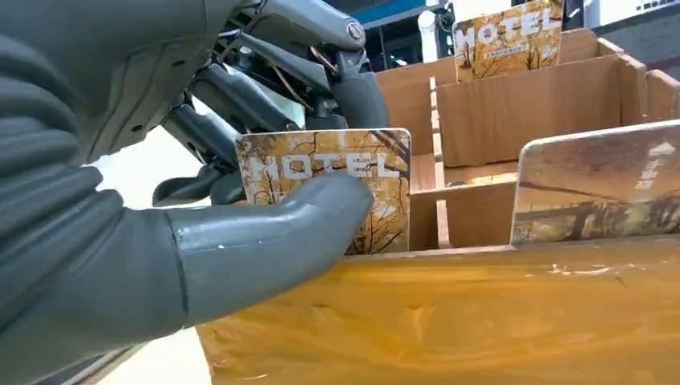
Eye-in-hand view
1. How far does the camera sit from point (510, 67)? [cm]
15 centimeters
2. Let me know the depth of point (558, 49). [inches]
6 inches
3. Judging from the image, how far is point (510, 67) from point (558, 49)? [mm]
19 millimeters
